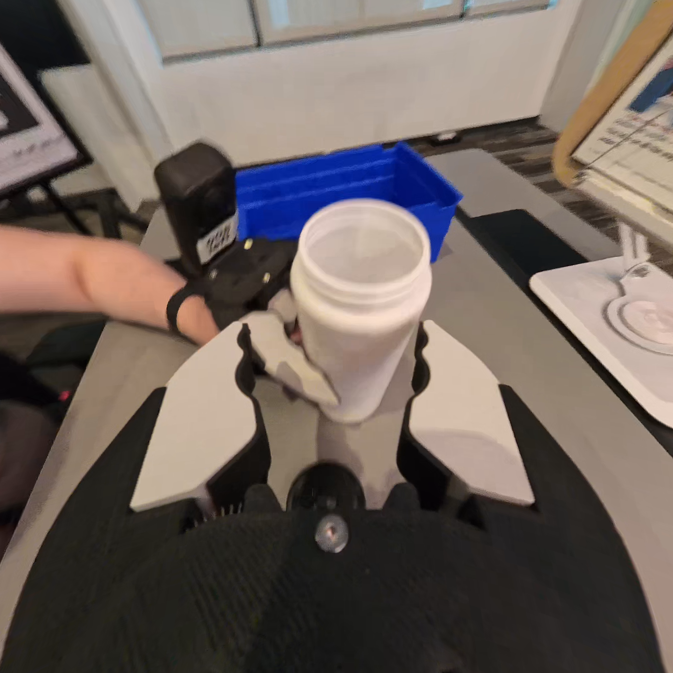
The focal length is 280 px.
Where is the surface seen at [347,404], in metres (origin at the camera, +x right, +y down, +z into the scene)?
(0.009, 0.053, 0.223)

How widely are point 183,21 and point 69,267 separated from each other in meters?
2.618

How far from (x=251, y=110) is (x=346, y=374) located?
2853 millimetres

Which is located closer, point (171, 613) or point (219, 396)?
point (171, 613)

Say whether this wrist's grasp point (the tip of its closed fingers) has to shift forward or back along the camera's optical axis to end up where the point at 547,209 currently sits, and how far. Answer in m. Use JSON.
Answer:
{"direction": "forward", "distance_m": 0.344}

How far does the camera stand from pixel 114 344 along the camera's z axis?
38.4cm

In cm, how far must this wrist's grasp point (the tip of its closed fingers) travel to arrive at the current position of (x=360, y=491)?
16.5

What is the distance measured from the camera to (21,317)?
5.069 feet

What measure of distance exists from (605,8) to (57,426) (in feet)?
12.434

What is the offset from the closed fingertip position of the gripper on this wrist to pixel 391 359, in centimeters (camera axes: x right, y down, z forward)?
(3.4, 2.0, 2.3)

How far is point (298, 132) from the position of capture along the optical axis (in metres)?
2.424

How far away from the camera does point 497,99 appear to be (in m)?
2.529

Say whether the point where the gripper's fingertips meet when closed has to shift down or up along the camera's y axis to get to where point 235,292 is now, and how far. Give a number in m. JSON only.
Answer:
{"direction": "up", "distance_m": 0.027}

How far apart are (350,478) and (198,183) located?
24.1cm

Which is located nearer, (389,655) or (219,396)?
(389,655)

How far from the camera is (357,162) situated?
1.565 ft

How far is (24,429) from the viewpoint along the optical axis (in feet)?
1.254

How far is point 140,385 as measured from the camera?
339 millimetres

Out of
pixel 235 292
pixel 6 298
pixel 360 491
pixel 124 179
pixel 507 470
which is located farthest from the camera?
pixel 124 179

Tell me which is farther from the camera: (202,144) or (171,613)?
(202,144)

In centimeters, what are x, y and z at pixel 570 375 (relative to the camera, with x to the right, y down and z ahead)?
(24.6, 4.1, 29.7)

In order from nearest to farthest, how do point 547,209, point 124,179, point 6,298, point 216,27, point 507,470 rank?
1. point 507,470
2. point 6,298
3. point 547,209
4. point 216,27
5. point 124,179

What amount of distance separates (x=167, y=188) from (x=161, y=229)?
50.5 centimetres

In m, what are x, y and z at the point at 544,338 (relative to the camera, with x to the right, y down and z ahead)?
(0.242, 0.003, 0.328)

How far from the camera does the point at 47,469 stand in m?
0.286

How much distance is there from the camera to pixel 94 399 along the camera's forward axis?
33.2 centimetres

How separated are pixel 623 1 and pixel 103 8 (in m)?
3.398
